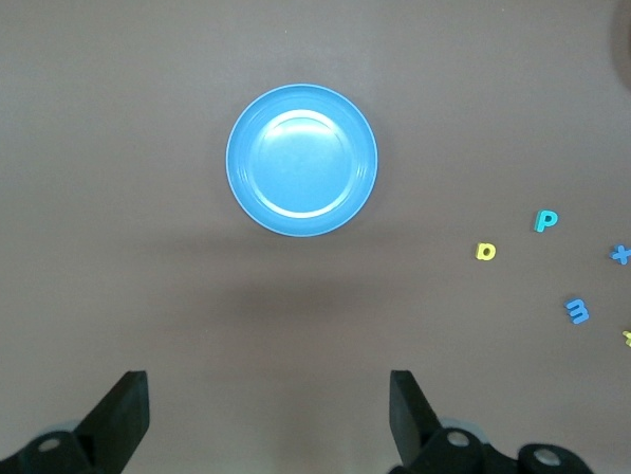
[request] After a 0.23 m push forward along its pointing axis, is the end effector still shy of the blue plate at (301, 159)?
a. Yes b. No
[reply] a
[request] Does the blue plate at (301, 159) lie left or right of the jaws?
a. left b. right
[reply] b
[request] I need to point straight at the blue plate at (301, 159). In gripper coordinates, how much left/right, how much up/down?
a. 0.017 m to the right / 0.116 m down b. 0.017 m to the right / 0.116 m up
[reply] b
